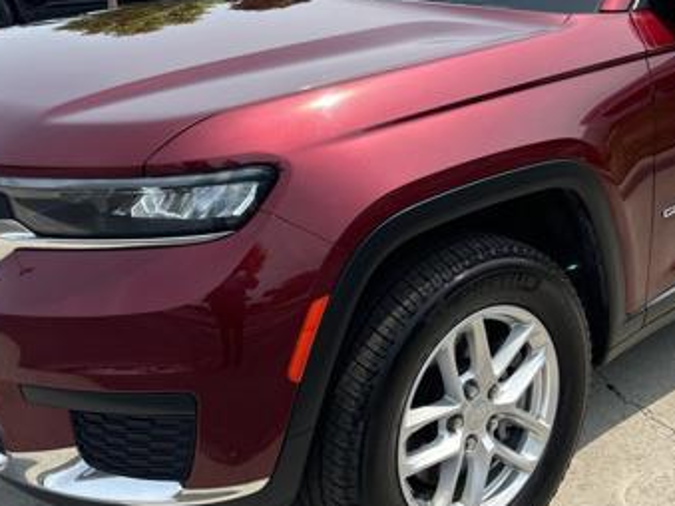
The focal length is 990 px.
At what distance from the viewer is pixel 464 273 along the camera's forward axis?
7.07 feet

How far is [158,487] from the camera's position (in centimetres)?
202

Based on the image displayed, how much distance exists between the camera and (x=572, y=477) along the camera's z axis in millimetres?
2844

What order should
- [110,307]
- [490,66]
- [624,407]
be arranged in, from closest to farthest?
[110,307]
[490,66]
[624,407]

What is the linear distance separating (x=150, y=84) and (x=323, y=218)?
52 cm

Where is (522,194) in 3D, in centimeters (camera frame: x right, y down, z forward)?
(43, -14, 225)

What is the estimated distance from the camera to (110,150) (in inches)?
75.5

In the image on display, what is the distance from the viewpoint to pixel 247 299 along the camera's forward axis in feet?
6.19

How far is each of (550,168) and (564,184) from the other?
7 centimetres

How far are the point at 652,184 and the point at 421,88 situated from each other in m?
0.81

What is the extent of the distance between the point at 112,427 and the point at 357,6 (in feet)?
4.47

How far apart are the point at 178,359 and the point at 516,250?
84cm

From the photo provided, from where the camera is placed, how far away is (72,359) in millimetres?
1941

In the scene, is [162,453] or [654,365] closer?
[162,453]

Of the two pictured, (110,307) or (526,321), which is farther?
(526,321)

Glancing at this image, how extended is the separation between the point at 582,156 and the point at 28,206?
125cm

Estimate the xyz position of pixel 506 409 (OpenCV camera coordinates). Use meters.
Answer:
(0.41, 0.38, 2.37)

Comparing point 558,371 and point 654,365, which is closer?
point 558,371

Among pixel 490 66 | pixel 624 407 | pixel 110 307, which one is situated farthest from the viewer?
pixel 624 407

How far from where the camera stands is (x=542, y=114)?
228 cm

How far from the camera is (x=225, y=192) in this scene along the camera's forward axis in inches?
75.2

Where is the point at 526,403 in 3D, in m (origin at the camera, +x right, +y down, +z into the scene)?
(0.48, 0.38, 2.48)

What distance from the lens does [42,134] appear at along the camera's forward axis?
2.00 meters
